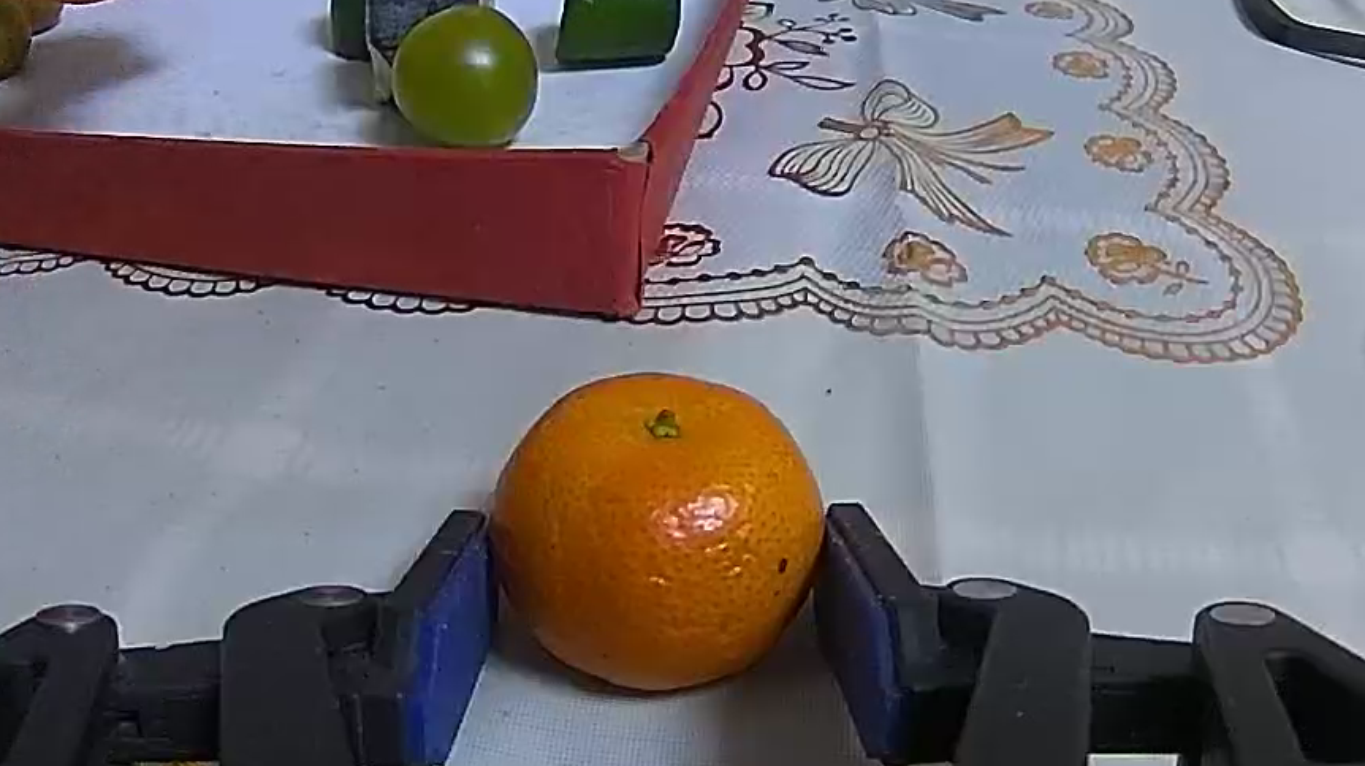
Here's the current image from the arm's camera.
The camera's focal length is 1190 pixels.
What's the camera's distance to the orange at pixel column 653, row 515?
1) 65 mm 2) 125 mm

2)

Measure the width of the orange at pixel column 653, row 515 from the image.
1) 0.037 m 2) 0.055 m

1)

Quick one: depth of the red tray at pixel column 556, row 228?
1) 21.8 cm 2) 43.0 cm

1)

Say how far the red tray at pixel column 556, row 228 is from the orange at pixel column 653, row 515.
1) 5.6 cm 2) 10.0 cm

2)

